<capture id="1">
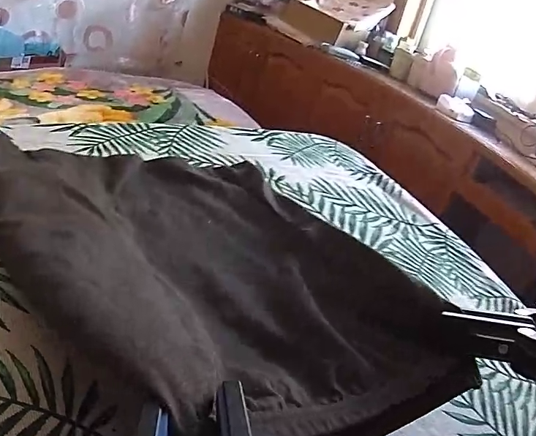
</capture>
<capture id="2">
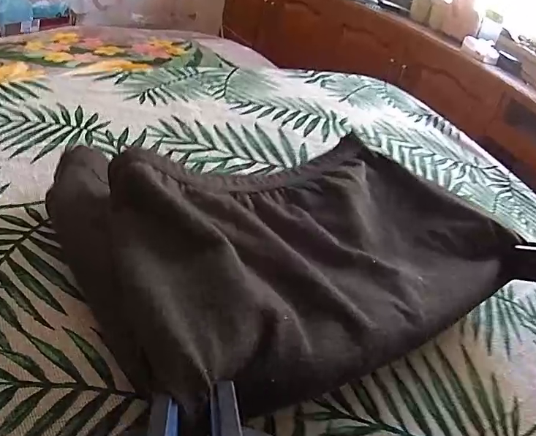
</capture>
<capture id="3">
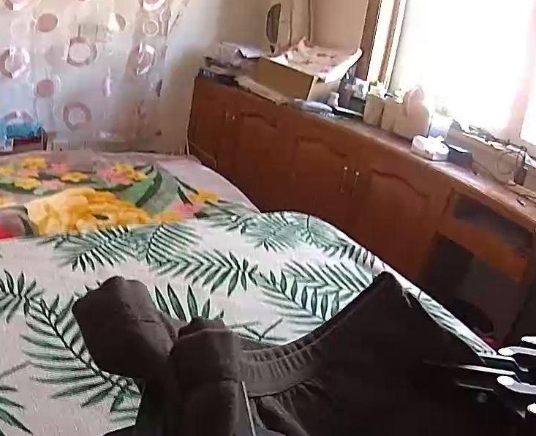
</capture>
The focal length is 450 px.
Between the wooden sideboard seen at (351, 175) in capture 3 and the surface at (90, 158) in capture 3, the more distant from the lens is the wooden sideboard seen at (351, 175) in capture 3.
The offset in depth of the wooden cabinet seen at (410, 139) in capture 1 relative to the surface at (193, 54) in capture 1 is -0.7 metres.
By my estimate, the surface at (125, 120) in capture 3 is 2.1 metres from the camera.
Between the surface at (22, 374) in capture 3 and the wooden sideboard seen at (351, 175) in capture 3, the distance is 1.5 metres.
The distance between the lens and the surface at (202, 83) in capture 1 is 2.3 metres.
